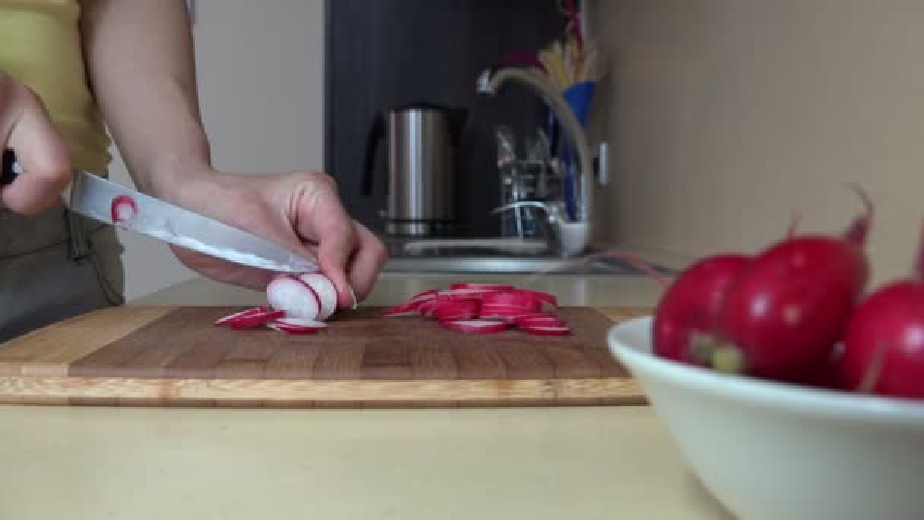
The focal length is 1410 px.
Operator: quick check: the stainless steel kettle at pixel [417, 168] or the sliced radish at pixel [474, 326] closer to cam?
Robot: the sliced radish
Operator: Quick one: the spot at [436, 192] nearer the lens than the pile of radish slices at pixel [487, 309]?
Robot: no
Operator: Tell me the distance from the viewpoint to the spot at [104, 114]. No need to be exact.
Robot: 100 cm
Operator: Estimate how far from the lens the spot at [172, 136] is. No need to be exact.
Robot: 96 cm
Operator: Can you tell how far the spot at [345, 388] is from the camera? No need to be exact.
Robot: 71 cm
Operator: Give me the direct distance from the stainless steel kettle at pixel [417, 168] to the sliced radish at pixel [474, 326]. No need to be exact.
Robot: 113 cm
